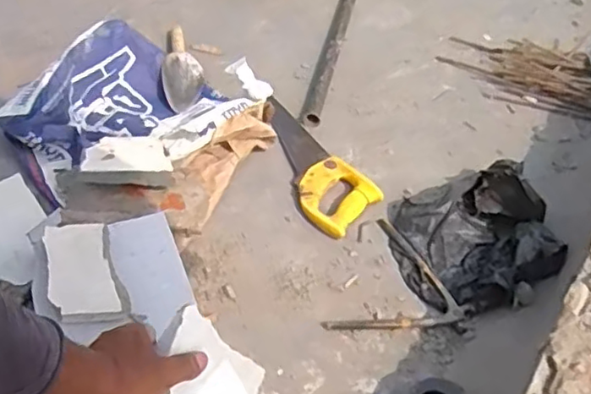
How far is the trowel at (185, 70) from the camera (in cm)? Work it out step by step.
Edge pixels: (167, 33), (199, 97)
True size ≈ 15.4 cm
Size in the image = √((199 − 167)² + (97 − 33)²) = 72 px
Focal length ≈ 620 px
Distance from the camera = focal length × true size ÷ size in the image = 620 × 15.4 ÷ 72 = 132.6 cm
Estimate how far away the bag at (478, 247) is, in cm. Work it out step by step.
Edge pixels: (398, 268), (546, 204)
True size ≈ 26.6 cm
Size in the image = √((546 − 398)² + (268 − 204)²) = 161 px
Distance from the camera = focal length × true size ÷ size in the image = 620 × 26.6 ÷ 161 = 102.4 cm
